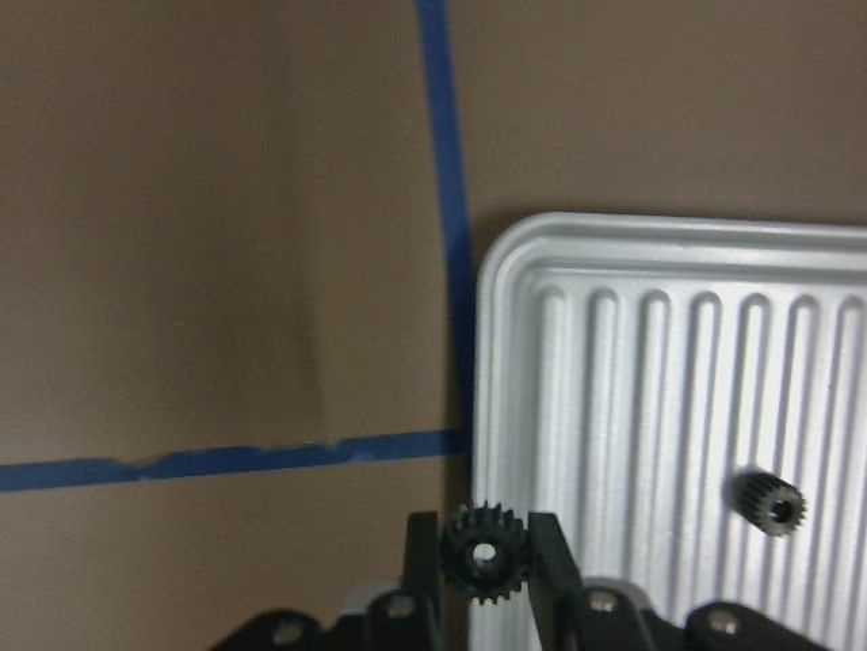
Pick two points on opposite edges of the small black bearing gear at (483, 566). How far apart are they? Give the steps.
Real size ≈ 2.0 cm
Opposite edges: (483, 506), (483, 602)
Size in pixels = 602 − 506 = 96 px
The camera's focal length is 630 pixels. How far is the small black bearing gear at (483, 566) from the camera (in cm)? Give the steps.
Depth = focal length × real size / size in pixels = 630 × 2.0 / 96 = 13.1 cm
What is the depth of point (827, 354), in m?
0.24
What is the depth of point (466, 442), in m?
0.24
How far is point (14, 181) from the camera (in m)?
0.21
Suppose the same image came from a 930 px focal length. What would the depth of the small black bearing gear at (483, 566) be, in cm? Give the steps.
Depth = focal length × real size / size in pixels = 930 × 2.0 / 96 = 19.4 cm
